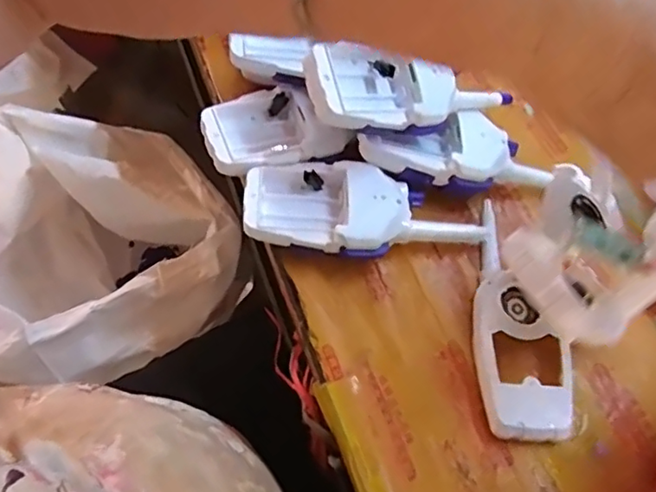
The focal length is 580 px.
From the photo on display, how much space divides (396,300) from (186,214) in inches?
11.40

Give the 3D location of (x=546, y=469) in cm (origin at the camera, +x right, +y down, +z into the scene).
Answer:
(13.1, 13.5, 35.0)

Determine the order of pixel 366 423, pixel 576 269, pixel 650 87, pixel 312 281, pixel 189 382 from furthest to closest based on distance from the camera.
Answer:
1. pixel 189 382
2. pixel 312 281
3. pixel 366 423
4. pixel 576 269
5. pixel 650 87

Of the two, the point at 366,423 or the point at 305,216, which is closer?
the point at 366,423

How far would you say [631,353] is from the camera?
0.39 meters

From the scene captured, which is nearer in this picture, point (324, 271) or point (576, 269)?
point (576, 269)

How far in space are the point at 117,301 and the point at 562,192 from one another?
38.6 cm

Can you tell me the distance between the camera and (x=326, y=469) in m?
0.45

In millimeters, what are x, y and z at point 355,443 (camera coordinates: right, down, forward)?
(16, 118, 348)

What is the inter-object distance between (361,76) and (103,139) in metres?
0.38

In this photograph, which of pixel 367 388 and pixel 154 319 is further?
pixel 154 319

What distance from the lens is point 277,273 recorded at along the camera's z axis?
1.289ft

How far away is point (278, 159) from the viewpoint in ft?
1.32

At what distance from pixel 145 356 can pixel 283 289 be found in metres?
0.22

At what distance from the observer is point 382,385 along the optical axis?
367 millimetres

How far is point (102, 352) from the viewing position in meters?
0.53

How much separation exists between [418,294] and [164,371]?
254 millimetres

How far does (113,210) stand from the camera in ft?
2.14

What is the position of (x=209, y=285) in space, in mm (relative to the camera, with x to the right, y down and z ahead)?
(-111, 37, 543)

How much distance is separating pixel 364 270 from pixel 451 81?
0.458 feet

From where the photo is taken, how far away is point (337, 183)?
1.323ft

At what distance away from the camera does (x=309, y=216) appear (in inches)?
15.59

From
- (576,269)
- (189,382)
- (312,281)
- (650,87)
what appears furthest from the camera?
(189,382)
